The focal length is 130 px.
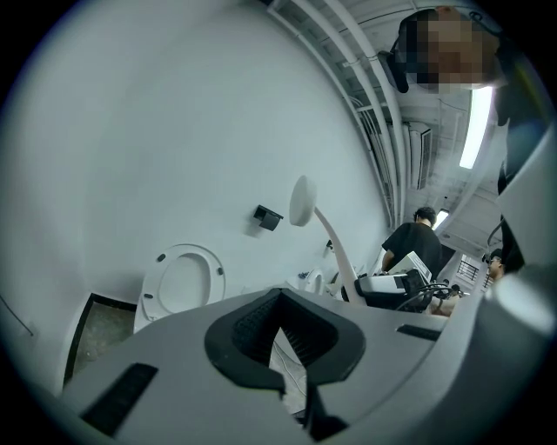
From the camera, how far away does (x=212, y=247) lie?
0.799 m

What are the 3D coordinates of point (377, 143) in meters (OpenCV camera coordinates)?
(1.241, -1.006, 1.254)

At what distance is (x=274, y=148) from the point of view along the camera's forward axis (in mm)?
830

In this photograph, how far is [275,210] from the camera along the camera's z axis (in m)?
0.983

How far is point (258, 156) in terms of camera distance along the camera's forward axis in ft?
2.603

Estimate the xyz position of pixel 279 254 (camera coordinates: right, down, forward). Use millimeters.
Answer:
(21, 264, 1145)

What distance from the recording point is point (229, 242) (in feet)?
2.799

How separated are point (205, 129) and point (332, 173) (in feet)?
3.701

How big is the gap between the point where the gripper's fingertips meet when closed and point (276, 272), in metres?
1.155

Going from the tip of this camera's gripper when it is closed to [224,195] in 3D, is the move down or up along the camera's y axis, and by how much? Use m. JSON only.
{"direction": "up", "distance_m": 0.225}

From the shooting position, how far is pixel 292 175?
3.185 feet

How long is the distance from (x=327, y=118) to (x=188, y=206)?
4.391 feet

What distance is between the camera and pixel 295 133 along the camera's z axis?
34.34 inches

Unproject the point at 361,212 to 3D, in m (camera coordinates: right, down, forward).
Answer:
(1.239, -0.176, 1.744)

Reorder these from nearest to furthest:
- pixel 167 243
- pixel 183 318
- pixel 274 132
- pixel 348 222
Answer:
pixel 183 318
pixel 167 243
pixel 274 132
pixel 348 222

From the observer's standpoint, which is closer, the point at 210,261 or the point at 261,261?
the point at 210,261

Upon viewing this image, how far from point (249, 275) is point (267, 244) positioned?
0.304 metres

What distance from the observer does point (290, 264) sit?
126.3cm

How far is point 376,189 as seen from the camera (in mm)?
1855

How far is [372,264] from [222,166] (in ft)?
12.721

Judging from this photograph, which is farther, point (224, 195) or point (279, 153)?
point (279, 153)

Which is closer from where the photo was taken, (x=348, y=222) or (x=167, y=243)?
(x=167, y=243)

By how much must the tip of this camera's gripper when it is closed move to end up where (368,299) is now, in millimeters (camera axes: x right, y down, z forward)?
(87, 25, 1)

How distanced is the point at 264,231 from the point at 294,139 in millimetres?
739

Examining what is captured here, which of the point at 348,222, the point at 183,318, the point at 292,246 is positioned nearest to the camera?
the point at 183,318

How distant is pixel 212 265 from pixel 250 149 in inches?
27.34

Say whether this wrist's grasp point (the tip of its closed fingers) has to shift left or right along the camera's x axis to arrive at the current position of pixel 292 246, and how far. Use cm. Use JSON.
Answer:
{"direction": "right", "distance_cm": 13.5}
